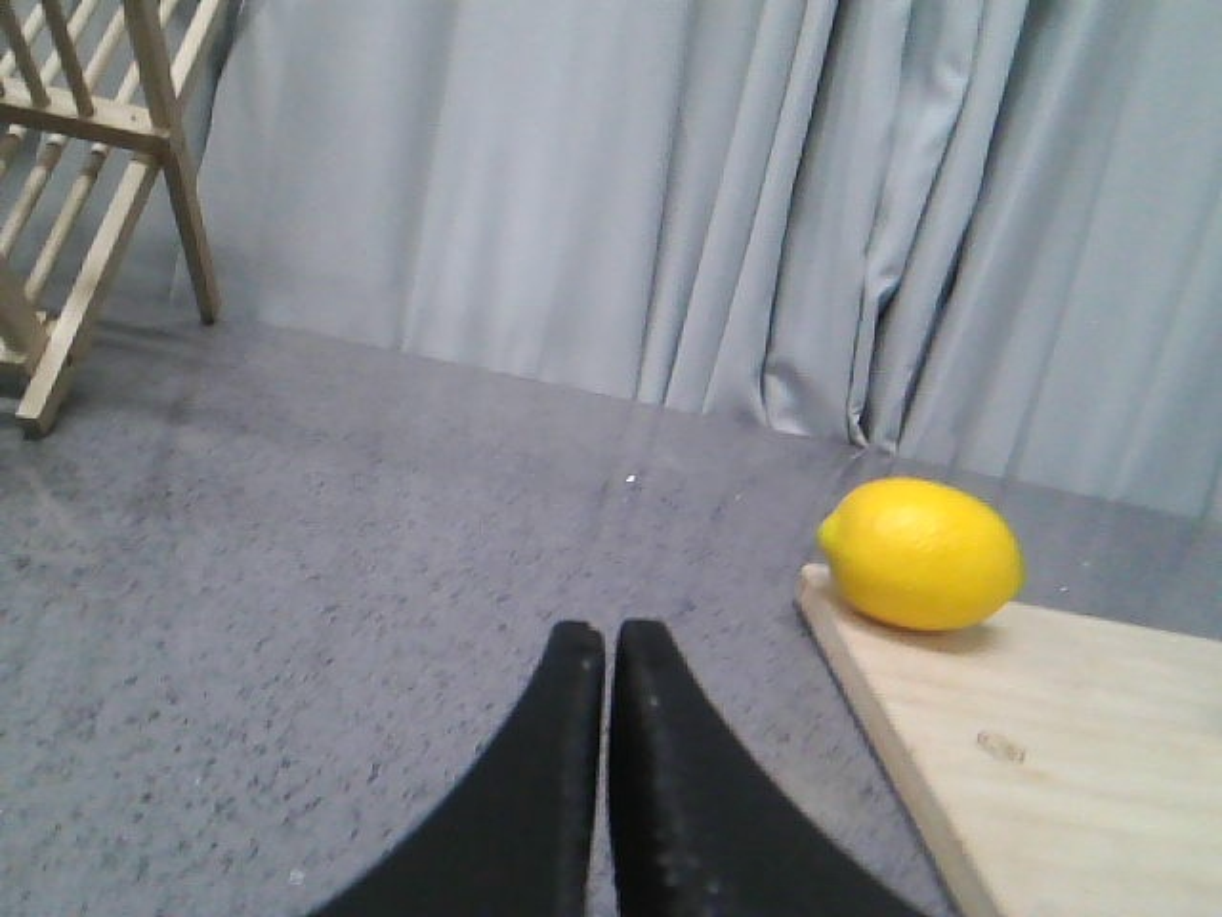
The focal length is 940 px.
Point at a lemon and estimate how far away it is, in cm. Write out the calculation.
Location: (925, 553)
Edges: (825, 554), (1022, 554)
Span in the image = 1022 - 825 = 197 px
Real span: about 8.4 cm
Depth = focal length * real span / span in the image = 940 * 8.4 / 197 = 40.1 cm
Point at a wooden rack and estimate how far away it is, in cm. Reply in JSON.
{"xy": [86, 172], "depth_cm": 54.2}
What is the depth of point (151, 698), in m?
0.30
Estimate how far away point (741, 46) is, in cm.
72.0
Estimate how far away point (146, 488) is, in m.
0.43
